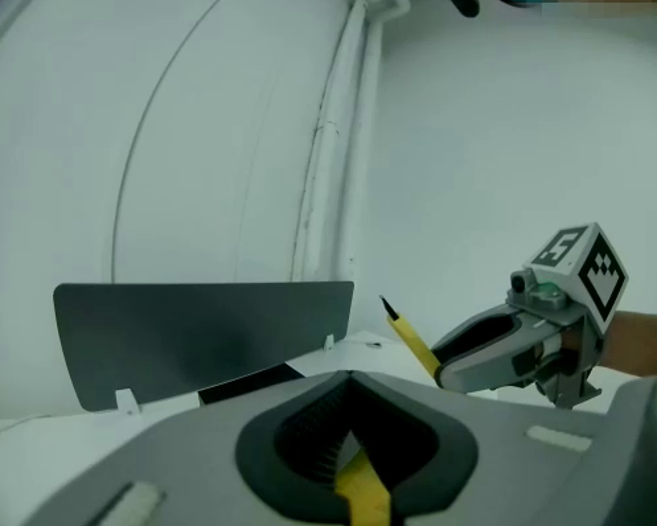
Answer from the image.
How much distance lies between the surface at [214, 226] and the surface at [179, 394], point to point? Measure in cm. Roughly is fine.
40 cm
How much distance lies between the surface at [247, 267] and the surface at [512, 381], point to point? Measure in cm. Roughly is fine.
61 cm
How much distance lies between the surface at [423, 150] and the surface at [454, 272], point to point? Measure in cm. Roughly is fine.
60 cm
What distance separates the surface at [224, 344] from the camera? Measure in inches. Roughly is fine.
16 in
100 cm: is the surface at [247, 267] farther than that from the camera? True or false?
false
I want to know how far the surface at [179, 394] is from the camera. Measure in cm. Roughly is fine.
33 cm
